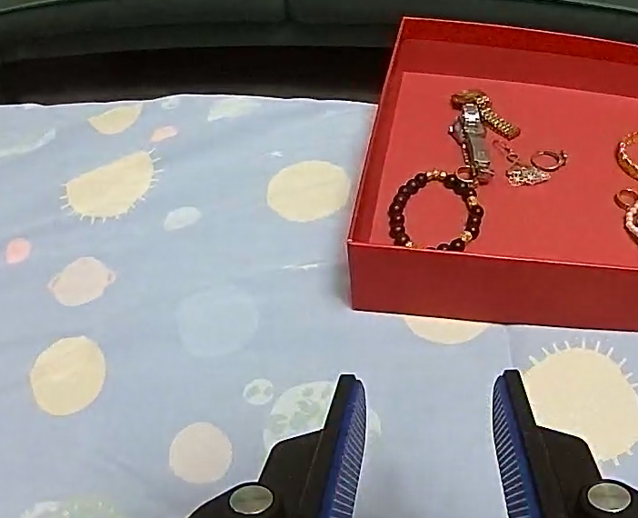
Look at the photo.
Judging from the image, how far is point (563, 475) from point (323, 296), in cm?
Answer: 21.0
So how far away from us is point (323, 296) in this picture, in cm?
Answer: 28.6
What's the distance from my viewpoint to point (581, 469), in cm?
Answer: 8.1
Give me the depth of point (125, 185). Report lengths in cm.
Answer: 35.6
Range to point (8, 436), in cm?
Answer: 24.5
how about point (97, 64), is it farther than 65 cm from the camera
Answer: Yes
